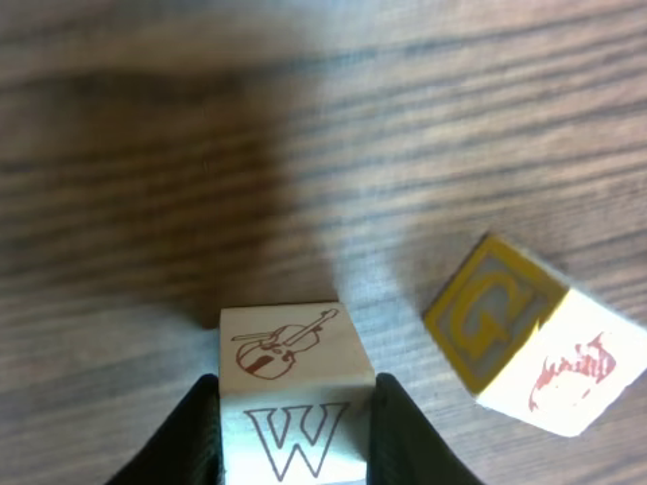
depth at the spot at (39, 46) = 7.7cm
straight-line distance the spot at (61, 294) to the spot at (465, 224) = 9.7cm
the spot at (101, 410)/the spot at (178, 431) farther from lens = the spot at (101, 410)
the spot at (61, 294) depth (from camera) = 9.6cm
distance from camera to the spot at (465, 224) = 11.0cm
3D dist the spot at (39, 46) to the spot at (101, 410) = 8.8cm
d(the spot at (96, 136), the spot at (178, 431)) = 5.9cm
